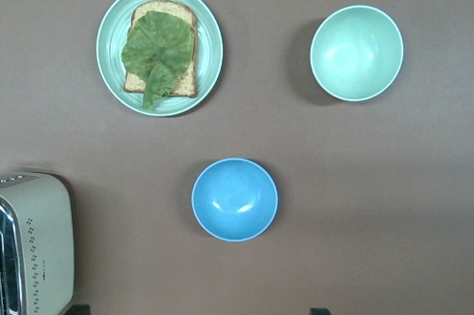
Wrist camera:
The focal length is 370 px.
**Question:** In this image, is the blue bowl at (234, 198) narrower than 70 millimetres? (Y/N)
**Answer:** N

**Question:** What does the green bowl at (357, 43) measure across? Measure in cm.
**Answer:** Roughly 13.3 centimetres.

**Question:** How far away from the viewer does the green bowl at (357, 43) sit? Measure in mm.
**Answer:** The depth is 577 millimetres.

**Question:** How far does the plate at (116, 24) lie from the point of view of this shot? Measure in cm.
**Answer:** About 58.5 centimetres from the camera.

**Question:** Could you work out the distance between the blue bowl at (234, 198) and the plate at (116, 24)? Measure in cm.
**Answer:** It's about 33.9 centimetres.

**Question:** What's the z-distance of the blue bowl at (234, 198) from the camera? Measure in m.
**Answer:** 0.632 metres or so.

